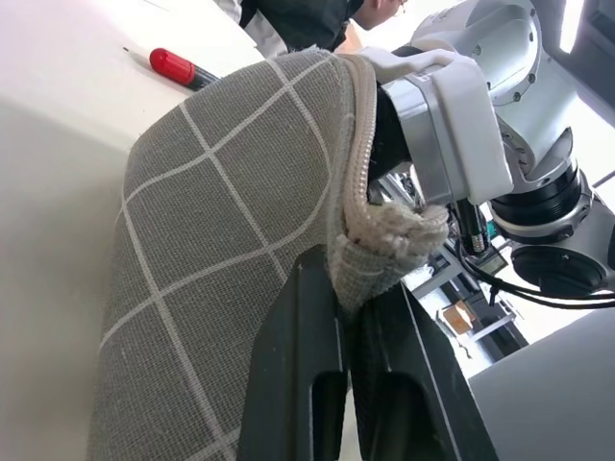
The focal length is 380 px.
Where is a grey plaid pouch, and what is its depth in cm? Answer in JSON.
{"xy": [221, 221], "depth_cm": 11.8}
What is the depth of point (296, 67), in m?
0.13
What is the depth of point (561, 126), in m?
0.20
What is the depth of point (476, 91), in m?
0.11
